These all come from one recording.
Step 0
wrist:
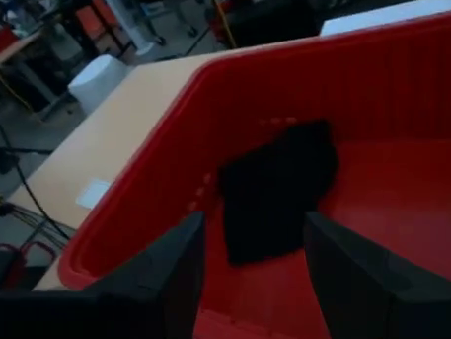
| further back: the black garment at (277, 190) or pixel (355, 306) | The black garment at (277, 190). |
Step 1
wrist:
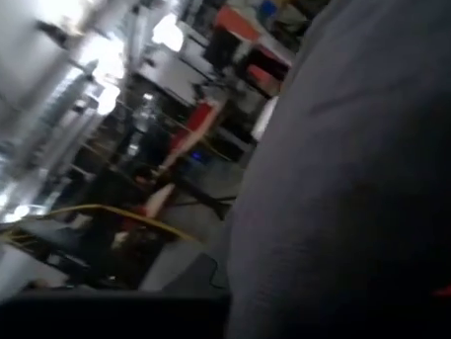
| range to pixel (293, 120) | 0.088 m. |
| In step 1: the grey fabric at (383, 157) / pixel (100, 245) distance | 1.168 m. |
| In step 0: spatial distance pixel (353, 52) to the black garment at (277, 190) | 0.231 m. |
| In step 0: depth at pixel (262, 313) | 0.439 m. |
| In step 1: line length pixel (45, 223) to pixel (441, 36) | 1.119 m. |
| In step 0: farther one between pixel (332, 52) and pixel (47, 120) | Pixel (47, 120). |
